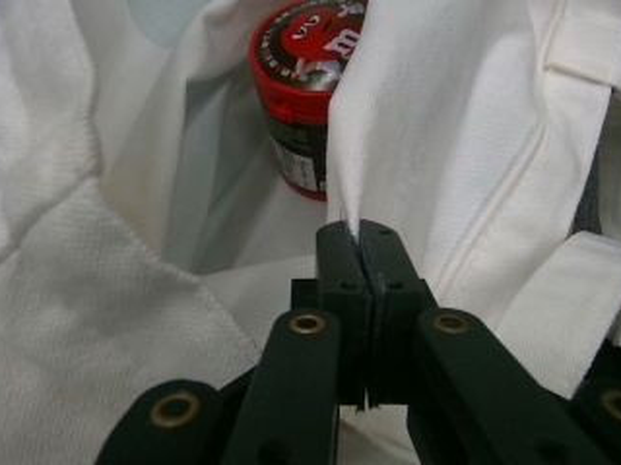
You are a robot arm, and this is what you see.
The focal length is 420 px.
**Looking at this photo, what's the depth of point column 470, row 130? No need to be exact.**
about 0.16 m

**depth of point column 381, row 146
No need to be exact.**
about 0.12 m

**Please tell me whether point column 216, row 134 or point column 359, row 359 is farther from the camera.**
point column 216, row 134

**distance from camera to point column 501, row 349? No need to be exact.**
about 0.06 m

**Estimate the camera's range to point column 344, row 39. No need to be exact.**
about 0.17 m

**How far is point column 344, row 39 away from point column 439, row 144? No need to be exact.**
about 0.06 m

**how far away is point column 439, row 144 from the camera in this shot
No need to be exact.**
about 0.15 m

